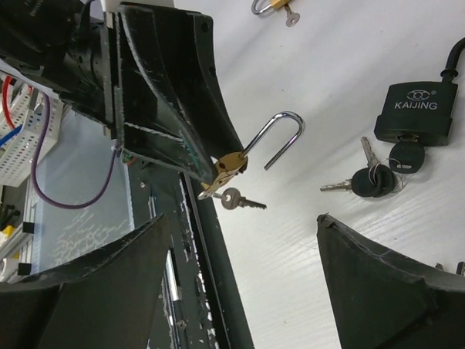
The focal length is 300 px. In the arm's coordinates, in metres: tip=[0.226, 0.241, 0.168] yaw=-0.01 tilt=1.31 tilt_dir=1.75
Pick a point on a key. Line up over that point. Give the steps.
Key: pixel (291, 17)
Where the gripper would land: (347, 255)
Error right in the picture ≈ -0.032 m
Error up in the picture ≈ 0.311 m
Picture right, in the arm's axes = (cos(yaw), sin(yaw)) = (cos(-0.01), sin(-0.01)) = (1.000, -0.010)
Picture up, in the arm's axes = (-sin(yaw), cos(yaw)) = (0.010, 1.000)
Move = error right · picture right + error up · picture up = -0.032 · (1.000, -0.010) + 0.311 · (0.010, 1.000) = (-0.029, 0.311) m
Target = tip + move = (0.226, 0.241) + (-0.029, 0.311) = (0.197, 0.552) m
Distance to move = √((-0.029)² + 0.311²) = 0.312 m
Lined up before the move (within 0.02 m)? 0.312 ≥ 0.02, so no
